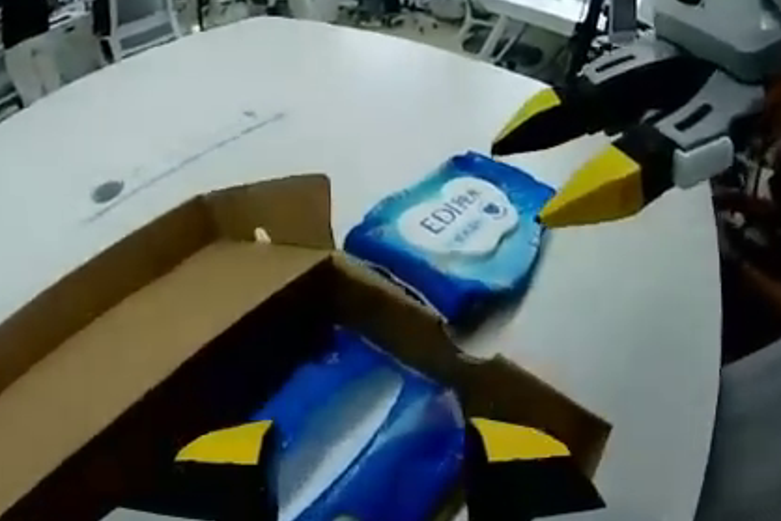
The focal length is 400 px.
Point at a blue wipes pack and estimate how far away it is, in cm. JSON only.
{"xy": [458, 236], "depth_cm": 28.3}
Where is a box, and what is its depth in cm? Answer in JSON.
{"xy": [163, 340], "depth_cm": 16.5}
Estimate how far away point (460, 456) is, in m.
0.164
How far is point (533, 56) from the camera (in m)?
2.166
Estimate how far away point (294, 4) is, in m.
3.159
